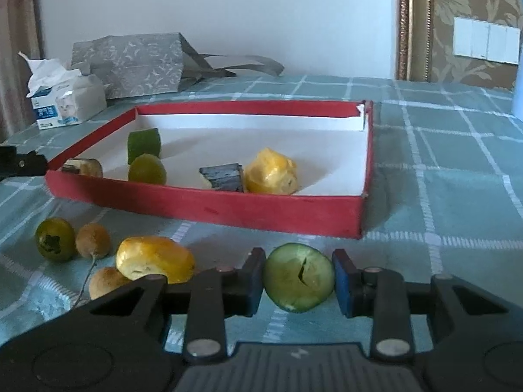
(1) Would the claim that the tissue box at (75, 100) is larger than the green fruit at (299, 276) be incorrect for the real objects?
Solution: No
(2) Should the robot plan a narrower path for the green fruit at (299, 276) than for the tissue box at (75, 100)?
Solution: Yes
